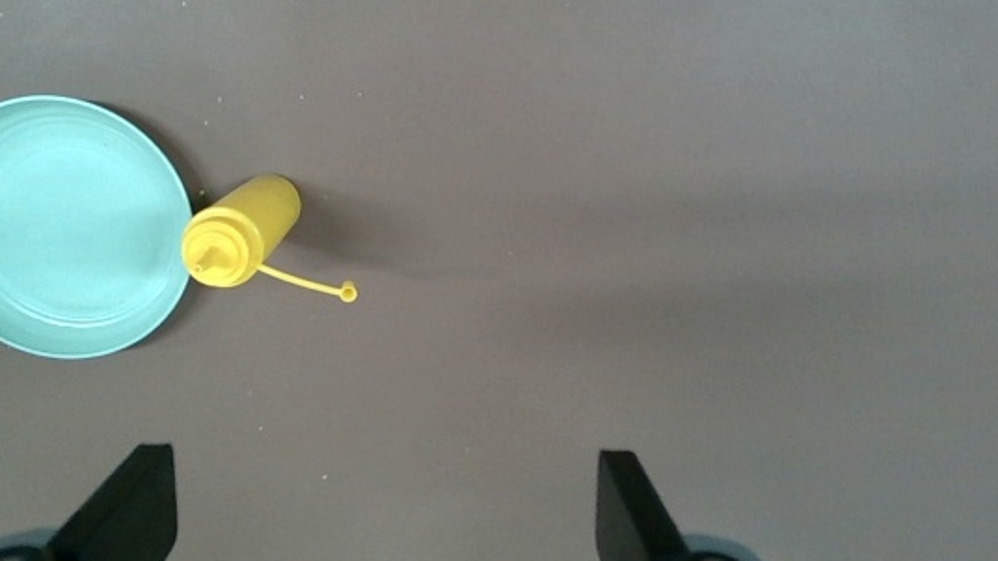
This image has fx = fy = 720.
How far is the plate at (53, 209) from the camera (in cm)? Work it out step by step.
True size ~ 19.6 cm
Opposite edges: (54, 97), (54, 356)
Apparent size = 356 - 97 = 259 px
Distance from the camera = focal length * true size / apparent size = 720 * 19.6 / 259 = 54.5 cm
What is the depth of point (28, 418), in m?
0.581
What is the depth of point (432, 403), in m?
0.589
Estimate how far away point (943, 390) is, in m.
0.601
